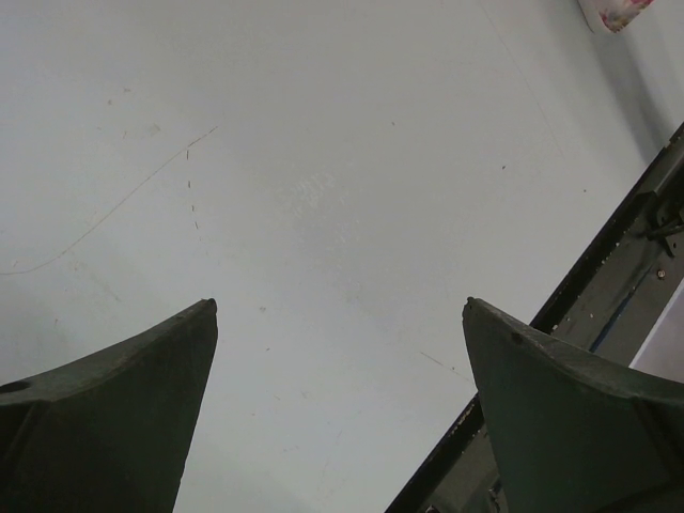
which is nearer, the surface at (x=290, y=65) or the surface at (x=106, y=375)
The nearer one is the surface at (x=106, y=375).
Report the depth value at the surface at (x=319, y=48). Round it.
Its depth is about 12 inches.
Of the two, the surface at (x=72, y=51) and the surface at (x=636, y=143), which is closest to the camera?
The surface at (x=72, y=51).
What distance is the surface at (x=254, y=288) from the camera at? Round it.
Approximately 11 inches.
